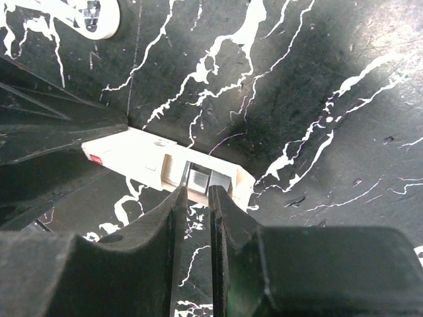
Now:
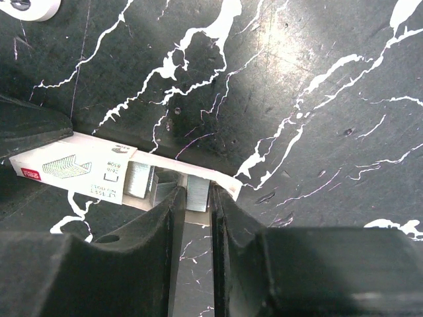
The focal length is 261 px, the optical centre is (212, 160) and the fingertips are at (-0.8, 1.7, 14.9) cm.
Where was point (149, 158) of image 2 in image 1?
[184, 153]
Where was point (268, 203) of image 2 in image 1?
[297, 207]
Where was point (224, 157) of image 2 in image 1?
[253, 157]
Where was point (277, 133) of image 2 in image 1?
[306, 137]
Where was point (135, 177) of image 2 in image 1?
[172, 168]
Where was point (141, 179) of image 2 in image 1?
[178, 171]
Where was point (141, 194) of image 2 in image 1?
[178, 183]
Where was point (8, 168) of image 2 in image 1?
[81, 153]
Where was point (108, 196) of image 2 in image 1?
[150, 182]
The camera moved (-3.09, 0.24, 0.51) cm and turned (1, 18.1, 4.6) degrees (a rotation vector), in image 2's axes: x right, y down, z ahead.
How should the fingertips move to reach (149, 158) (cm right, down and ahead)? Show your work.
Same point in image 1: (184, 153)
Lens distortion: small
With the camera's turn undone = (184, 153) rotated by (-1, -18.1, -4.6) degrees = (94, 163)
Parallax in x = 94 - 149 = -55 px
Pixels from centre = 94 - 212 = -118 px
Depth = (focal length * move right - pixels from centre * move ahead) / parallax = (261 * (-3.09) - (-118) * 0.51) / (-55) = (-806.49 - (-60.18)) / (-55) = -746.31 / (-55) = 13.6 cm
Right of the camera = (x - centre x) * depth / focal length = (149 - 212) * 13.6 / 261 = -3.3 cm
Down from the camera = (y - centre y) * depth / focal length = (158 - 160) * 13.6 / 261 = -0.1 cm
Offset = (right, down, depth) - fingertips = (-3.3, -0.1, 13.6) - (-0.8, 1.7, 14.9) = (-2.5, -1.8, -1.3) cm
Between the fingers? no
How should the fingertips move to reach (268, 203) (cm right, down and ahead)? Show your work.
Same point in image 1: (297, 207)
Lens distortion: small
With the camera's turn undone = (297, 207) rotated by (-1, -18.1, -4.6) degrees = (215, 206)
Parallax in x = 215 - 268 = -53 px
Pixels from centre = 215 - 212 = 3 px
Depth = (focal length * move right - pixels from centre * move ahead) / parallax = (261 * (-3.09) - 3 * 0.51) / (-53) = (-806.49 - 1.53) / (-53) = -808.02 / (-53) = 15.2 cm
Right of the camera = (x - centre x) * depth / focal length = (268 - 212) * 15.2 / 261 = 3.3 cm
Down from the camera = (y - centre y) * depth / focal length = (203 - 160) * 15.2 / 261 = 2.5 cm
Offset = (right, down, depth) - fingertips = (3.3, 2.5, 15.2) - (-0.8, 1.7, 14.9) = (4.1, 0.8, 0.3) cm
Between the fingers? maybe
